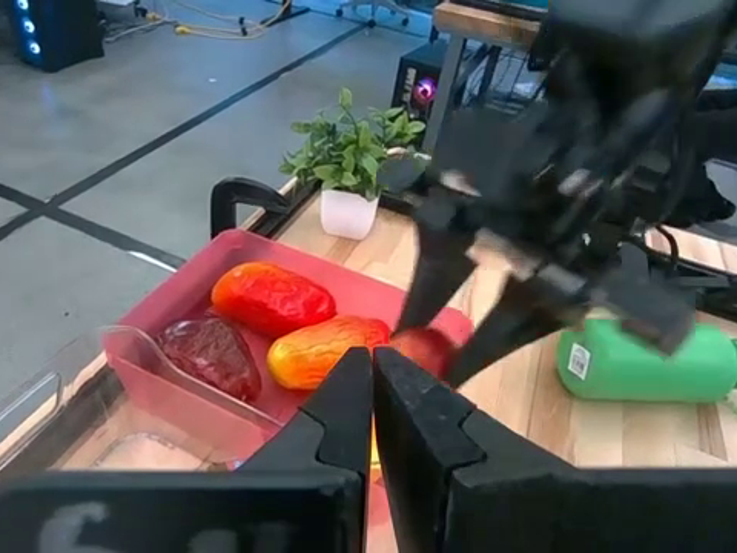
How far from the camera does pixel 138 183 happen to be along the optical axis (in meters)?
2.177

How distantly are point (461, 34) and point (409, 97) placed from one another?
722 mm

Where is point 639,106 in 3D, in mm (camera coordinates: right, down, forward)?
(125, -78, 239)

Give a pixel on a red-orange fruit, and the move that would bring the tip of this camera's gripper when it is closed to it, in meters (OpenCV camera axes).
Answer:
(274,292), offset (-0.088, -0.005, 0.338)

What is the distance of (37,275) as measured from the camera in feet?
5.410

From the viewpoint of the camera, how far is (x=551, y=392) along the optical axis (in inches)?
18.80

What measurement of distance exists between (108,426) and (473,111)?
1.147 feet

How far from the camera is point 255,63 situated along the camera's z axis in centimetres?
353.4

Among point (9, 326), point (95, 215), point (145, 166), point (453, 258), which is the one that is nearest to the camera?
point (453, 258)

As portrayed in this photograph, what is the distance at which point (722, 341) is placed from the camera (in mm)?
463

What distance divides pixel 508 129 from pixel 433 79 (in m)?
2.320

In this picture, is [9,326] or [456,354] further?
[9,326]

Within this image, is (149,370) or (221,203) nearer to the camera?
(149,370)

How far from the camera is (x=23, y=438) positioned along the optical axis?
33.1 cm

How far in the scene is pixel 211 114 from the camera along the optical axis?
2807mm

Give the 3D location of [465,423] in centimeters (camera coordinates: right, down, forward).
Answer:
(1.4, 2.1, 7.1)

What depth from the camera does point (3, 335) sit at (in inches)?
56.50

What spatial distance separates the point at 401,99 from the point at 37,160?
175.8 centimetres

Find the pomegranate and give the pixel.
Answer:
[423, 351]
